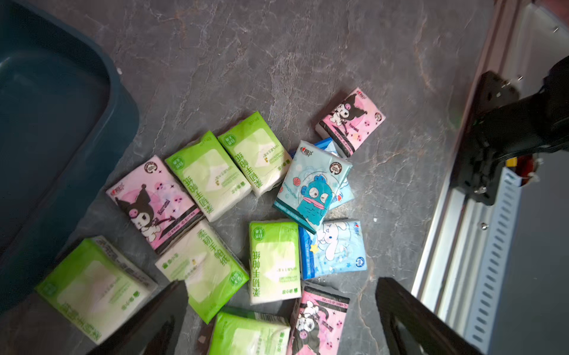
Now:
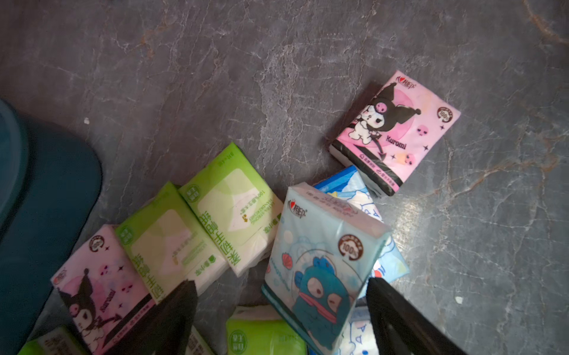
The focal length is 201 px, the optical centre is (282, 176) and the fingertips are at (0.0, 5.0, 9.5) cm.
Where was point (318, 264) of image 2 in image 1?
[317, 179]
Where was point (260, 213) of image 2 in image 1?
[275, 157]
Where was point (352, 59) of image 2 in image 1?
[331, 73]
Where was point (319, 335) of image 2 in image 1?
[313, 218]
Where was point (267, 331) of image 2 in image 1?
[277, 226]
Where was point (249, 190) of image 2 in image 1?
[269, 143]
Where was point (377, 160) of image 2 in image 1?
[343, 136]
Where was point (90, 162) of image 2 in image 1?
[133, 107]
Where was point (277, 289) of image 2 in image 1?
[287, 199]
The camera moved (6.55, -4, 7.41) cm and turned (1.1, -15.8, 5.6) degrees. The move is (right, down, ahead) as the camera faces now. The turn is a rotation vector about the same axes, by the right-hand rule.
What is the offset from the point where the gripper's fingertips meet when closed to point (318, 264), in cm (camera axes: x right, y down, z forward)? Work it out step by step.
In image 1: (317, 179)
Lens distortion: small
With the camera's turn undone = (317, 179) rotated by (-1.1, 15.8, -5.6) degrees = (379, 177)
Shift in y = 177 - 264 = -87 px
Pixels from centre = 177 - 176 = 1 px
Depth = (focal length * move down - pixels from centre * move ahead) / shift = (201 * (-4) - 1 * 7.41) / (-87) = (-804 - 7.41) / (-87) = -811.41 / (-87) = 9.3 cm
Right of the camera ≈ 1.7 cm
Down from the camera ≈ 3.9 cm
Offset = (right, down, depth) - fingertips = (1.7, 3.9, 9.3) - (0.0, 5.0, 9.5) = (1.7, -1.1, -0.2) cm
Between the fingers? maybe
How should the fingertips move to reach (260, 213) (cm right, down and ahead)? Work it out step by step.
In image 1: (275, 157)
Lens distortion: small
With the camera's turn undone = (275, 157) rotated by (-1.1, 15.8, -5.6) degrees = (330, 158)
Shift in x = 330 - 260 = 70 px
Pixels from centre = 330 - 282 = 48 px
Depth = (focal length * move right - pixels from centre * move ahead) / shift = (201 * 6.55 - 48 * 7.41) / 70 = (1316.55 - 355.68) / 70 = 960.87 / 70 = 13.7 cm
Right of the camera = (x - centre x) * depth / focal length = (260 - 282) * 13.7 / 201 = -1.5 cm
Down from the camera = (y - centre y) * depth / focal length = (213 - 176) * 13.7 / 201 = 2.5 cm
Offset = (right, down, depth) - fingertips = (-1.5, 2.5, 13.7) - (0.0, 5.0, 9.5) = (-1.5, -2.5, 4.2) cm
Between the fingers? no
